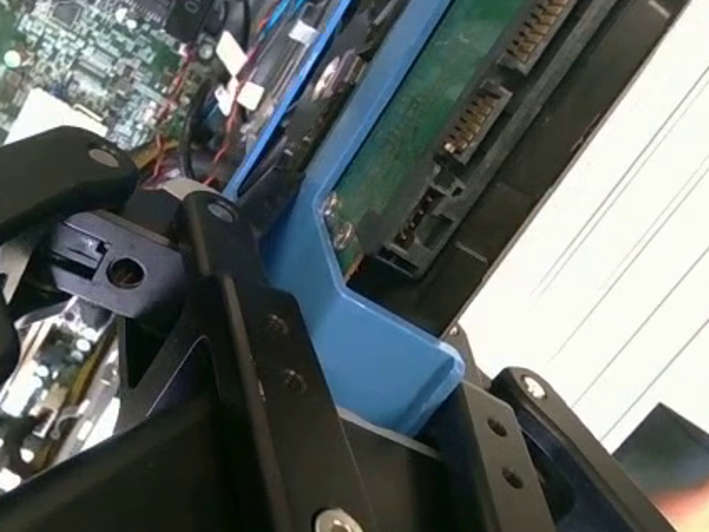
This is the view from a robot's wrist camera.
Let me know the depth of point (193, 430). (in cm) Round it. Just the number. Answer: 8
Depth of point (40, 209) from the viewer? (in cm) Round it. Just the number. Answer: 9
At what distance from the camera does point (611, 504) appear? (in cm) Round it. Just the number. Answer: 10
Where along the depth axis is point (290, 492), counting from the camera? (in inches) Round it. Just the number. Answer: 3
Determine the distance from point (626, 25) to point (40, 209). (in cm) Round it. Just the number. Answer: 9
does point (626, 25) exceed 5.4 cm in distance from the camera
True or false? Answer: true
